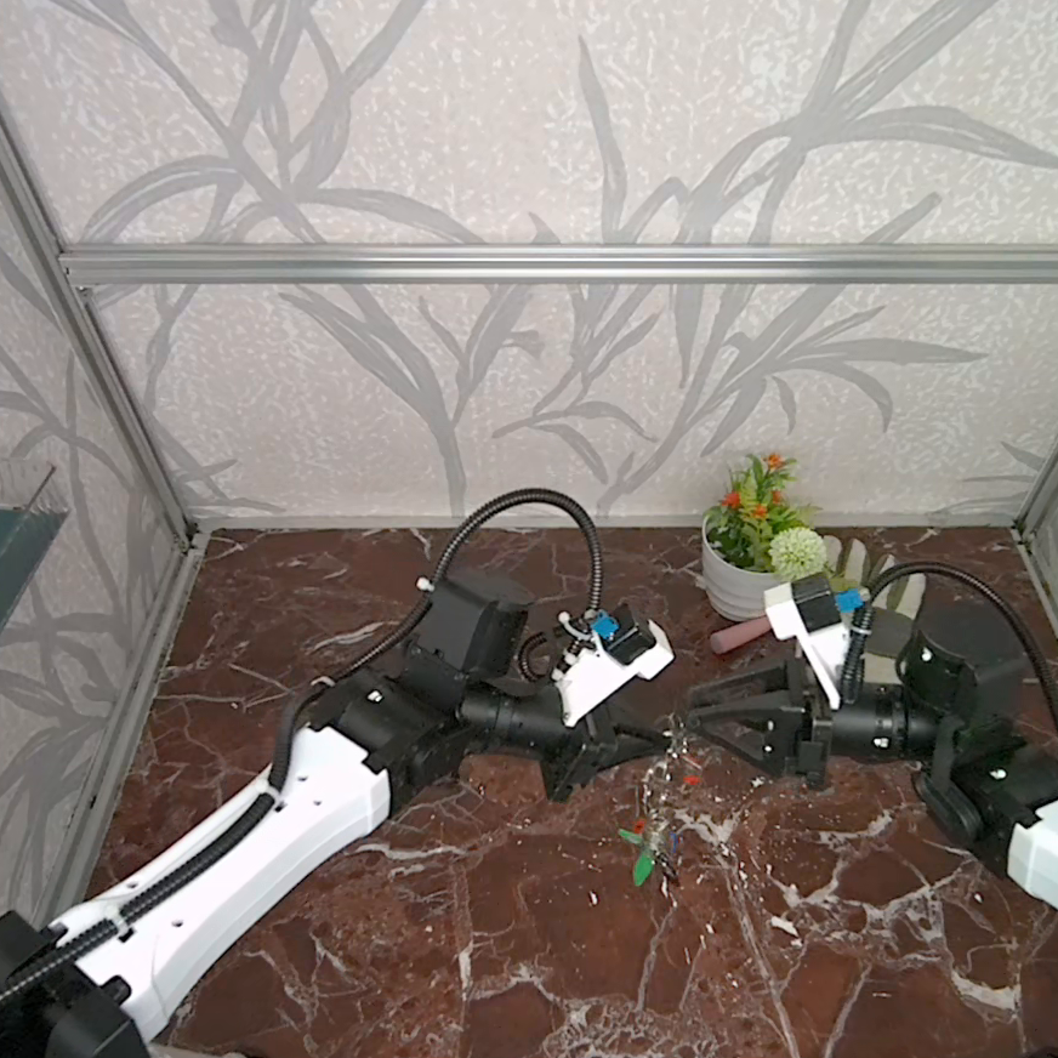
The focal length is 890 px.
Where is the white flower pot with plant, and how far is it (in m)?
(755, 539), 1.030 m
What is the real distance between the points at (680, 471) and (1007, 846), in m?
0.748
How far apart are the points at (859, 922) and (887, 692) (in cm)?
33.9
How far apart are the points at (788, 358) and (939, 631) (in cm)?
59.2
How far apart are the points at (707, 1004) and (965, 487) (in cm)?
80.1
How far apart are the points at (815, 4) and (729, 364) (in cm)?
38.6
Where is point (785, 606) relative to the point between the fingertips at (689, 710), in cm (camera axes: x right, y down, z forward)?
5.8, -8.1, -6.7
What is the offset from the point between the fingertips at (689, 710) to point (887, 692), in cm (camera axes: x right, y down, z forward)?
14.4, -1.6, -2.3
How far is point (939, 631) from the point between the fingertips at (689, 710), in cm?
19.1
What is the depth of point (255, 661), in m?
1.100
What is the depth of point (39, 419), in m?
0.974
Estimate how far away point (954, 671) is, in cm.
58.9
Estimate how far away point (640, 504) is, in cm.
126.8
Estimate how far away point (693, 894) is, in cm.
90.8
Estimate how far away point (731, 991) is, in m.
0.846
